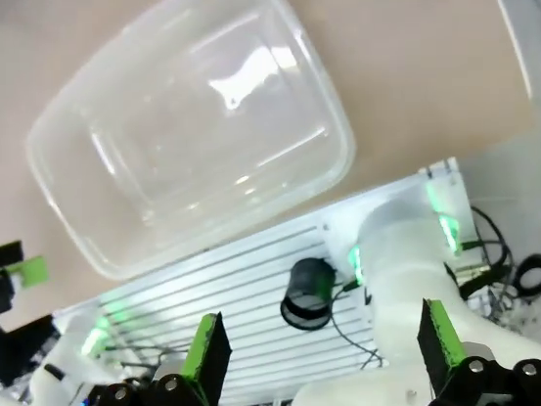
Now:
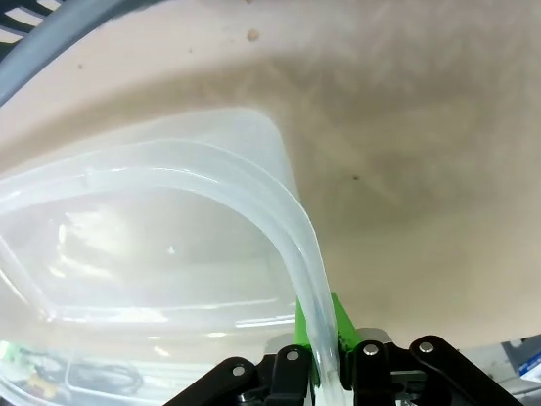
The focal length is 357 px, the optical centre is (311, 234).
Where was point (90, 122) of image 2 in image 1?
[182, 40]
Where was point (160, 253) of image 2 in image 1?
[225, 104]
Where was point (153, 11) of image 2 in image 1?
out of view
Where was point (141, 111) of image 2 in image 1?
[209, 25]
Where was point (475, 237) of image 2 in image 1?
[408, 46]
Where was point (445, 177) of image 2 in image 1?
[369, 13]
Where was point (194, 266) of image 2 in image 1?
[246, 107]
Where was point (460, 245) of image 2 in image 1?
[401, 53]
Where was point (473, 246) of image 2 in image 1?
[410, 52]
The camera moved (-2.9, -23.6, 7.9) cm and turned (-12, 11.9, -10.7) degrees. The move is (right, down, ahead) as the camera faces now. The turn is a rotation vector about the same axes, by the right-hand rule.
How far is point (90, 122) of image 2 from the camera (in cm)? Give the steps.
Same point in image 1: (182, 40)
Lens distortion: too large to triangulate
Estimated depth ≈ 16.5 cm
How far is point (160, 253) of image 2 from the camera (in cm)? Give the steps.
Same point in image 1: (225, 104)
Lens distortion: too large to triangulate
Estimated depth ≈ 21.0 cm
